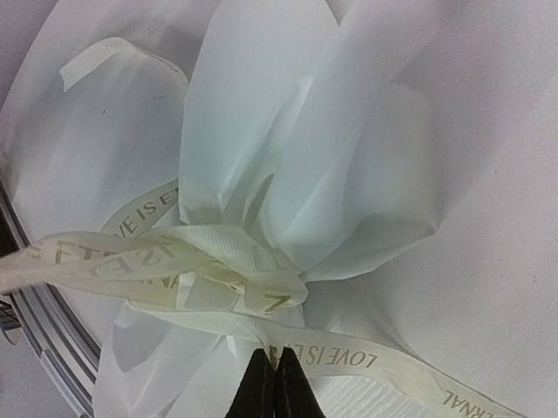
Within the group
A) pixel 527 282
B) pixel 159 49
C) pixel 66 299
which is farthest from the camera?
pixel 66 299

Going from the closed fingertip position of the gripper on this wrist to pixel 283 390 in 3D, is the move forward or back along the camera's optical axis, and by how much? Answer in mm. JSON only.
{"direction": "back", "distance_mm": 25}

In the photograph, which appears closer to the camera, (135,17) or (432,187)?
(432,187)

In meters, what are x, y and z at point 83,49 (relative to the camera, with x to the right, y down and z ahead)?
(-0.209, -0.177, 0.253)

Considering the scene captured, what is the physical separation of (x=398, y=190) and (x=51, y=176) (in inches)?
12.38

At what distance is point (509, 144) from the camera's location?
13.0cm

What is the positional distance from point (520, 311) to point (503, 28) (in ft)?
0.577

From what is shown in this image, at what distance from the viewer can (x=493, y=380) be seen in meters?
0.124

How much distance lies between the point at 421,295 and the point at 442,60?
13.7 cm

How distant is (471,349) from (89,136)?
32.9cm

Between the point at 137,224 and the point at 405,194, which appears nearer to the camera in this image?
the point at 405,194

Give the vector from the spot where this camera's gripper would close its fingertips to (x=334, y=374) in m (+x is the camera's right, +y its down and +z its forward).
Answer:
(0.033, 0.043, 0.057)

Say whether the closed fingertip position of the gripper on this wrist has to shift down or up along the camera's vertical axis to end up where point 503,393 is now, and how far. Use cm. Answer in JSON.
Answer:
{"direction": "down", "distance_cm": 6.0}

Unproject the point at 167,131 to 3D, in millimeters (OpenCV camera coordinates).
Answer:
(-75, -55, 201)

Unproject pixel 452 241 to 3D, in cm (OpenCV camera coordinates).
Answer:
(9.5, 1.7, 14.0)

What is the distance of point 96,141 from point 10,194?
202mm

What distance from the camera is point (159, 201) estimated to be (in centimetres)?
18.7

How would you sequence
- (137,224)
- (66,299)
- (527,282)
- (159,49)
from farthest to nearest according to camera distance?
(66,299) → (159,49) → (137,224) → (527,282)

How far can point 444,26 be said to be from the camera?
14.3cm

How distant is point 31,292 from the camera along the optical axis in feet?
0.801

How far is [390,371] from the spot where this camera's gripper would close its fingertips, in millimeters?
91

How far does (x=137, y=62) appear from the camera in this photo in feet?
0.717

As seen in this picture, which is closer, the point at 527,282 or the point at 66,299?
the point at 527,282

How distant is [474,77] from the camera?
0.137 m

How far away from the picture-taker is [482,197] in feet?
0.444

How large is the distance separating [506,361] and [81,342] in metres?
0.327

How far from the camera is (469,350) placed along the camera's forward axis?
13.1 centimetres
